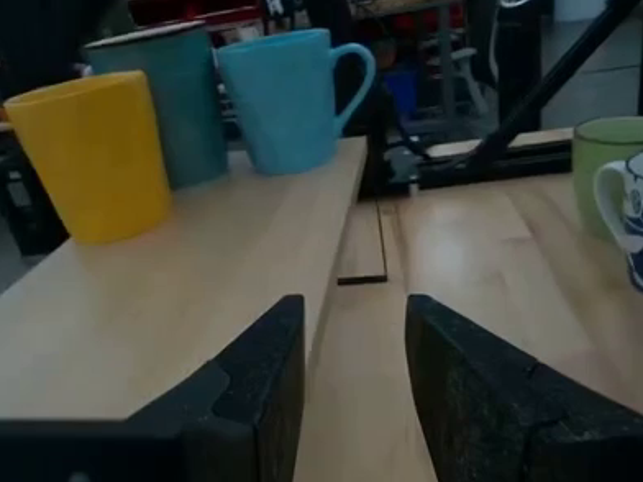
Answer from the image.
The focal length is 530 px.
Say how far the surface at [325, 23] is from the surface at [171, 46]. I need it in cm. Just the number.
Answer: 24.4
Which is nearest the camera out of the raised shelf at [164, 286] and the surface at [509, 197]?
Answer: raised shelf at [164, 286]
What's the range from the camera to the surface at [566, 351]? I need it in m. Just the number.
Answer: 0.395
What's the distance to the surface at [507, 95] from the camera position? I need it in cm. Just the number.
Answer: 181.4
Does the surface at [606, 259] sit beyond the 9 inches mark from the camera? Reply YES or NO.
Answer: YES
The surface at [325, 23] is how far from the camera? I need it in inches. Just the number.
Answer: 22.3
